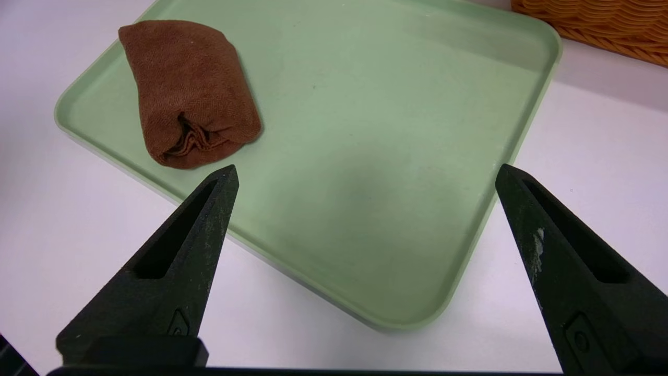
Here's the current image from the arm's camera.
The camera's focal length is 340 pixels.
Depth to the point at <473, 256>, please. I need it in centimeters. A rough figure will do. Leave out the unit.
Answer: 22
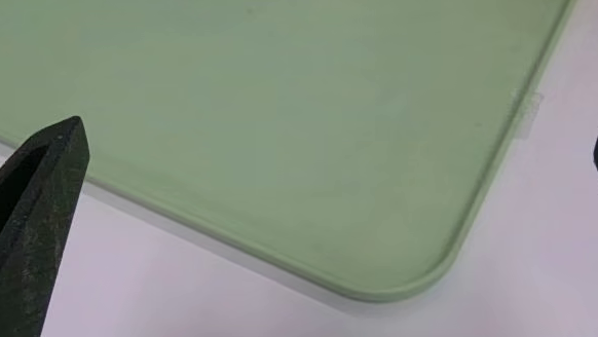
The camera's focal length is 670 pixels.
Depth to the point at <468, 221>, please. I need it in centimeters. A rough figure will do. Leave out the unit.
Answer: 28
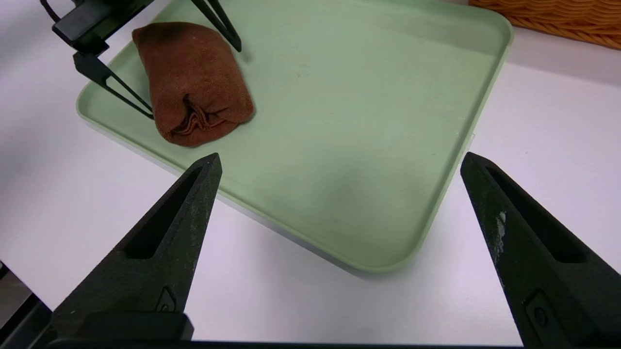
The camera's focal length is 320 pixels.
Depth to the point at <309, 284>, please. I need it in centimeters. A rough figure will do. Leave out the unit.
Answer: 22
